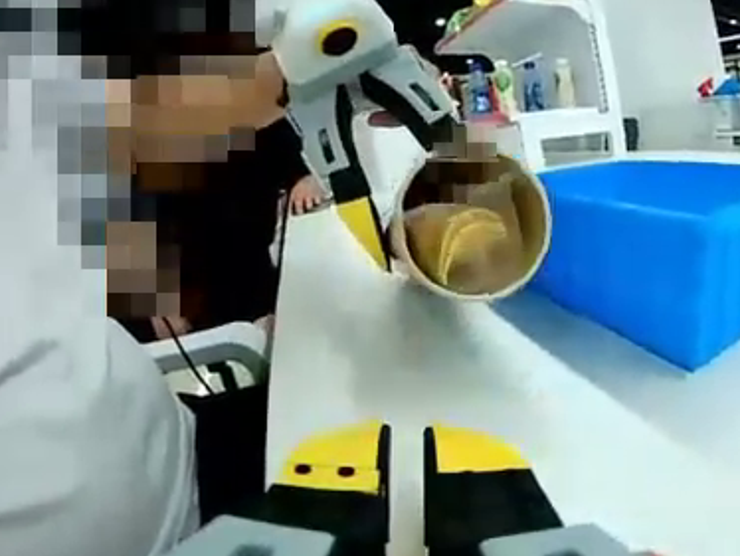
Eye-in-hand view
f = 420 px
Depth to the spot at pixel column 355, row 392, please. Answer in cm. 21.4 centimetres.
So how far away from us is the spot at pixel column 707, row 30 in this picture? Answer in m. 2.050 metres.
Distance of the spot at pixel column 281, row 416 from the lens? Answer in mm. 201 millimetres.
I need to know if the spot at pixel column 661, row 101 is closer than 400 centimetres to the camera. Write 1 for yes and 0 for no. 1
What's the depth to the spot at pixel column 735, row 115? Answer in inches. 67.4 inches.
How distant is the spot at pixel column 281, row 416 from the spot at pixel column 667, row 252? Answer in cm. 19.6 centimetres.
